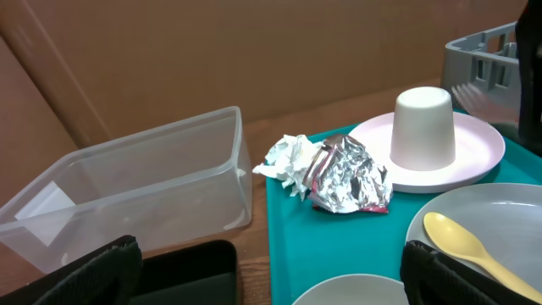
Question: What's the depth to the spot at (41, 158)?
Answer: 61.7 centimeters or so.

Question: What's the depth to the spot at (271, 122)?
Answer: 59.8 centimeters or so.

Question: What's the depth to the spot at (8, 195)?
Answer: 53.3 centimeters or so.

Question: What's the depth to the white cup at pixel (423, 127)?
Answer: 31.1 centimeters or so.

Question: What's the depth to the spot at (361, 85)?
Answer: 58.6 centimeters or so.

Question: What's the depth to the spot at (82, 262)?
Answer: 7.0 centimeters or so.

